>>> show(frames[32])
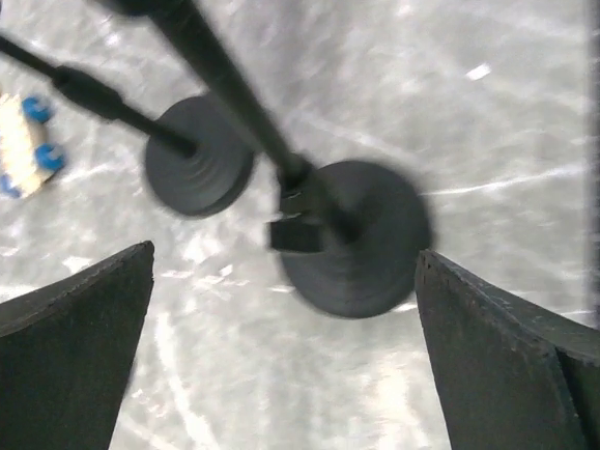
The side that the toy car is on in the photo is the left.
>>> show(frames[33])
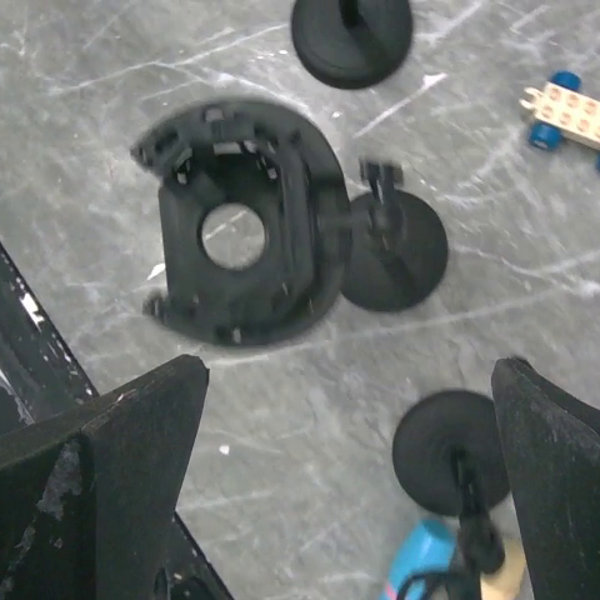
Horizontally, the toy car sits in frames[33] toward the right.
